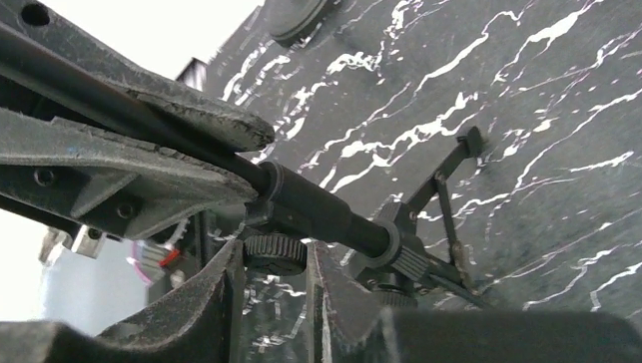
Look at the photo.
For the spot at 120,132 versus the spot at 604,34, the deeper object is the spot at 604,34.
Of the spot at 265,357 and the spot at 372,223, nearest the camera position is the spot at 372,223.
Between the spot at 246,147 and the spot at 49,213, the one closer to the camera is the spot at 246,147.
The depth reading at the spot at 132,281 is 21.5 in.
